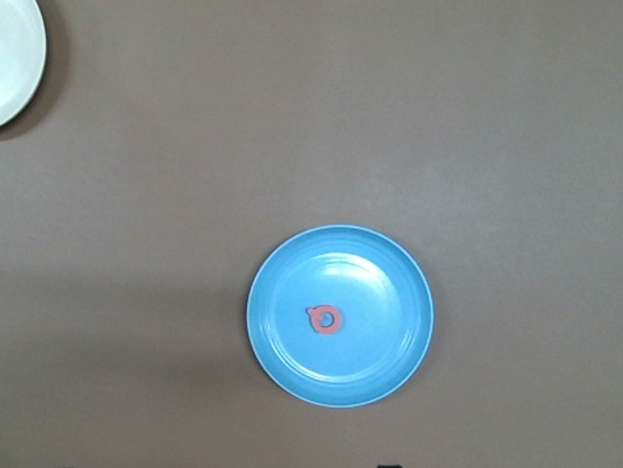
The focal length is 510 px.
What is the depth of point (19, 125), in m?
0.59
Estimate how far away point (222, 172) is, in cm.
57.0
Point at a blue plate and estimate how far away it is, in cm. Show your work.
Position in the image: (339, 303)
Opposite edges: (247, 316), (433, 316)
Apparent span = 433 − 247 = 186 px
Real span ≈ 19.7 cm
Distance = focal length × real span ÷ apparent span = 510 × 19.7 ÷ 186 = 54.0 cm
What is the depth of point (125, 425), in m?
0.61
